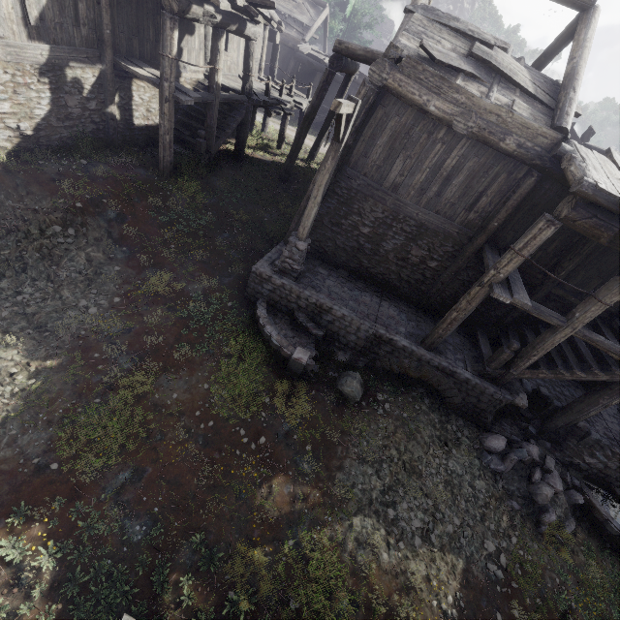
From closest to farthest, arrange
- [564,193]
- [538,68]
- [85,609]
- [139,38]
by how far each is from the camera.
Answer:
[85,609] → [564,193] → [139,38] → [538,68]

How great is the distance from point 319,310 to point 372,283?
9.68 feet

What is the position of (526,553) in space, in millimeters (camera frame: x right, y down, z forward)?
(5383, 6057, 7707)

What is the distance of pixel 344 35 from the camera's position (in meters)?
36.1

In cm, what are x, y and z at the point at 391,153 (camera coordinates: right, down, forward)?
(231, -442, 876)

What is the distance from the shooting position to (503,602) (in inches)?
273

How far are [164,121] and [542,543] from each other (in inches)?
629

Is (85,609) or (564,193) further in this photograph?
(564,193)

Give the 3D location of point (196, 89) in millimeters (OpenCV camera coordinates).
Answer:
(-4728, -9153, 12875)

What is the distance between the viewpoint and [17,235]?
7914 mm

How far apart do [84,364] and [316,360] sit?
18.8 ft

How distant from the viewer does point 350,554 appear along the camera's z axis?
6.55 meters

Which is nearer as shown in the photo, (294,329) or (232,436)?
(232,436)

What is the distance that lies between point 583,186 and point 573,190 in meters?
0.15

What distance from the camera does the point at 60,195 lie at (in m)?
8.51

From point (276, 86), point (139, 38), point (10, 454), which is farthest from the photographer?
point (276, 86)

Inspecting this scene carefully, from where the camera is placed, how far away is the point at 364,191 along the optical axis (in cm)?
941

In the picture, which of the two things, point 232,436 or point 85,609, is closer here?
point 85,609

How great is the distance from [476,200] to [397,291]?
3.67m

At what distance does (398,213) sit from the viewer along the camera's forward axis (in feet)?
31.2

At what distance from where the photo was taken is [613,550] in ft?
27.7

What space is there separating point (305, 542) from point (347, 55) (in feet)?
49.7

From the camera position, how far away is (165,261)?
964cm
